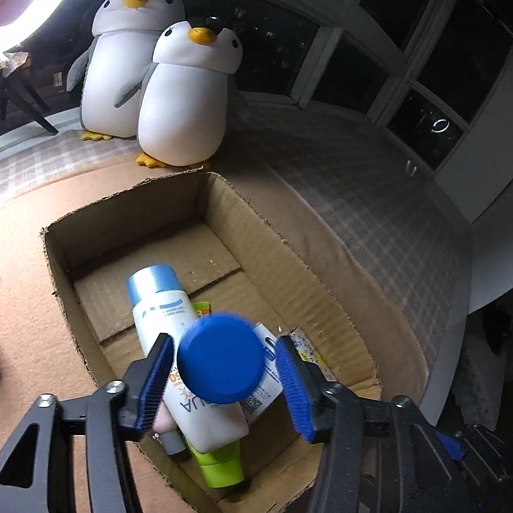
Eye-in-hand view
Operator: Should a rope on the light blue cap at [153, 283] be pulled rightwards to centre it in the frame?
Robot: yes
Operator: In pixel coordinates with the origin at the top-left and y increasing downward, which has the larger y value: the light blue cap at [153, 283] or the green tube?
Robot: the green tube
